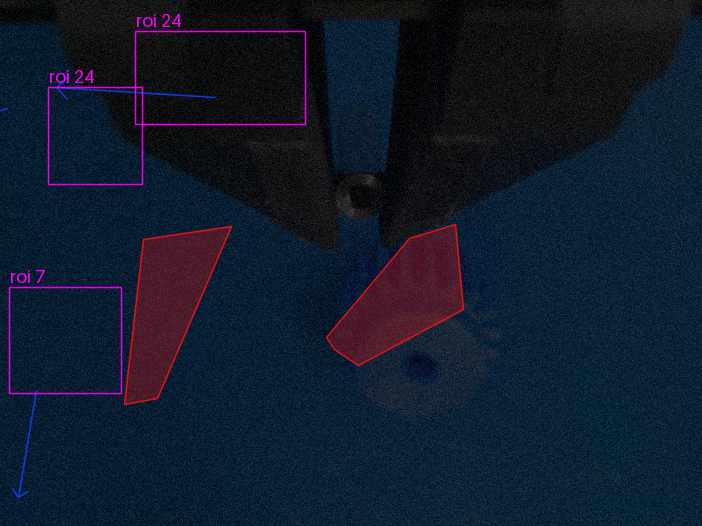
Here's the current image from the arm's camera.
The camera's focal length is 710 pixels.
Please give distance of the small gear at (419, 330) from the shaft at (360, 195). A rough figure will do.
11 cm
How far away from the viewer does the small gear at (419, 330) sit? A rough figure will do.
26 cm
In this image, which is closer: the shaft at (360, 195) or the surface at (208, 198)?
the shaft at (360, 195)
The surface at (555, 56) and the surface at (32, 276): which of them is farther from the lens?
the surface at (32, 276)
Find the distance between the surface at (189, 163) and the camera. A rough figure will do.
9 cm
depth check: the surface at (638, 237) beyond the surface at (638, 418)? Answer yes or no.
no
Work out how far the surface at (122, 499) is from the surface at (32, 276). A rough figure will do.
14 cm
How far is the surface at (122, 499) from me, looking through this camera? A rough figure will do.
38 cm
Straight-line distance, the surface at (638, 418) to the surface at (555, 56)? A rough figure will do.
30 cm
